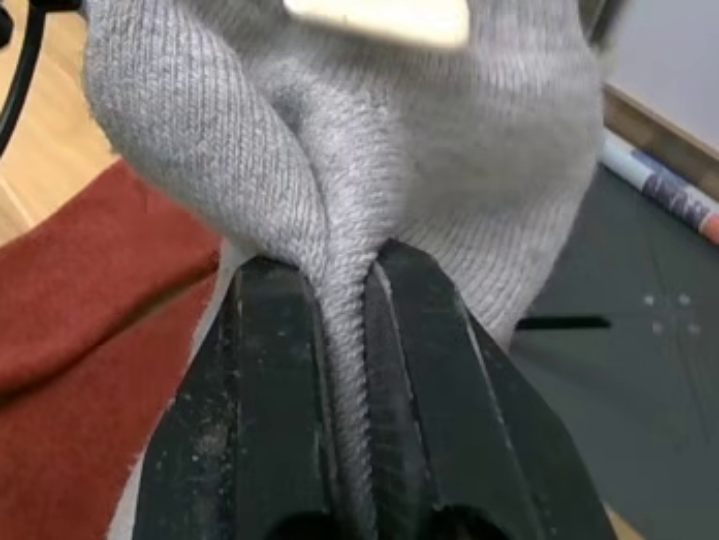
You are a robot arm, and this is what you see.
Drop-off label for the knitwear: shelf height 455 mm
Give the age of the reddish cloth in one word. I can't tell its age from a photo.
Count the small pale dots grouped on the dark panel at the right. There are four small pale dots on the dark panel.
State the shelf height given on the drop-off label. 455 mm
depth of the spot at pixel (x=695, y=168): 1194 millimeters
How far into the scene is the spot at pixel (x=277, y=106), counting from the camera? 97 millimeters
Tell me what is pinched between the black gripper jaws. Grey knitted fabric is pinched between the black gripper jaws.
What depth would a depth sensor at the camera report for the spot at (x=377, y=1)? 97 millimeters
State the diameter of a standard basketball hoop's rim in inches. 18 inches
